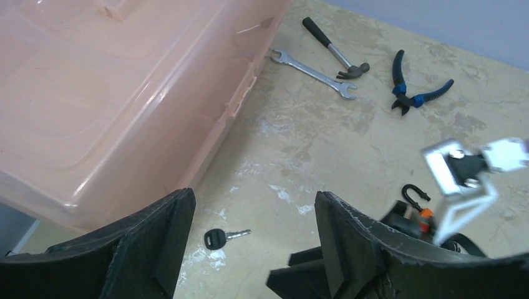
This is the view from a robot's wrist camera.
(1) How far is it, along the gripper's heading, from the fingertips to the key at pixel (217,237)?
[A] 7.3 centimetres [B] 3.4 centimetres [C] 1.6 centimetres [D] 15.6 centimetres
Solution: [A]
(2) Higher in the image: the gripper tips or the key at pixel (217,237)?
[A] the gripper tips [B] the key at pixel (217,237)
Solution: [A]
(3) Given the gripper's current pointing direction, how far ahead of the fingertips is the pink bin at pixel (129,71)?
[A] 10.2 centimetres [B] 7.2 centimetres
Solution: [A]
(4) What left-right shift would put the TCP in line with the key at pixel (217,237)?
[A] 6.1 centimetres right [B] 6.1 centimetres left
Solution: [B]
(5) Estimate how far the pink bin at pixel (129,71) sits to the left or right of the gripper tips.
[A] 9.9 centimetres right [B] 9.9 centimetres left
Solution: [B]
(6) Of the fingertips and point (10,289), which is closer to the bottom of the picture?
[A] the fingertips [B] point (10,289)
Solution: [B]
